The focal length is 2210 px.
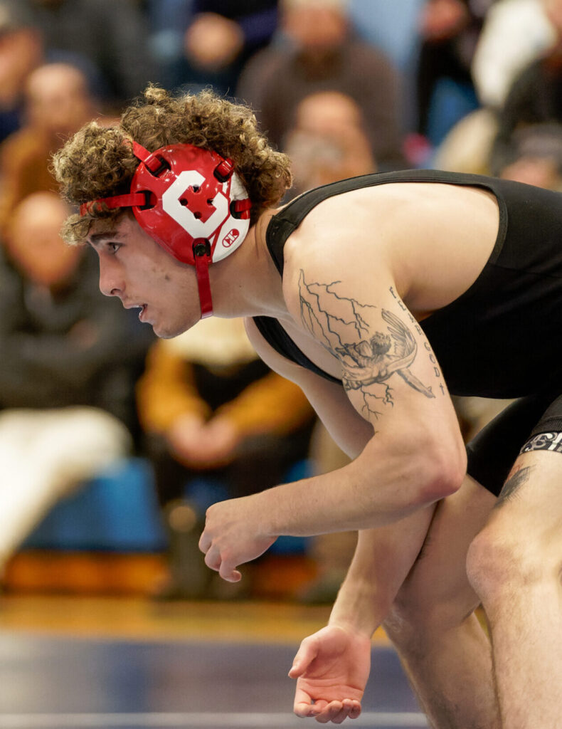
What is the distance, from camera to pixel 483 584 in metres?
4.41

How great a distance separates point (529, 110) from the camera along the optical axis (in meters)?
11.7

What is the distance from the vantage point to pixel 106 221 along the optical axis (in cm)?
503

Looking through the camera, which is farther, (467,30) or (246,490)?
(467,30)

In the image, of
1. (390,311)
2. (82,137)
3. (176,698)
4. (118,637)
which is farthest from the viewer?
(118,637)

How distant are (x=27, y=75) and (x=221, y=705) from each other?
8562mm

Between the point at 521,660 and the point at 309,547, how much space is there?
674cm

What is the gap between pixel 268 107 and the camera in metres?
13.3

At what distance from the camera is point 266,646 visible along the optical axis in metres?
8.91

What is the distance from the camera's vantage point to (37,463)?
1125cm

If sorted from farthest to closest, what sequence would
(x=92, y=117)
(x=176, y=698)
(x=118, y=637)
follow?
(x=92, y=117) > (x=118, y=637) > (x=176, y=698)

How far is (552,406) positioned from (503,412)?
73cm

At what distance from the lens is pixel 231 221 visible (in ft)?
16.3

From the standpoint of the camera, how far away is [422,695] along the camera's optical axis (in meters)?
5.48

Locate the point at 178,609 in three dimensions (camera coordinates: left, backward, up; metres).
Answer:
(0.49, -10.52, -1.17)

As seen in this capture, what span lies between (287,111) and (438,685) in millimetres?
8250

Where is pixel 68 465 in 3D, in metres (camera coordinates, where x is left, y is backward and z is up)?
(1.09, -11.28, -0.52)

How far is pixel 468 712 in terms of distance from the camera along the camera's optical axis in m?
5.30

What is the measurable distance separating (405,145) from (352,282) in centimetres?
887

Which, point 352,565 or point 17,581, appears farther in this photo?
point 17,581

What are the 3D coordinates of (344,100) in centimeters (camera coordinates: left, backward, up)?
(-35, -1207, 144)

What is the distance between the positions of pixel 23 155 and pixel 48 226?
1.31 metres

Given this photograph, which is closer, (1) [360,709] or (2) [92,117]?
(1) [360,709]
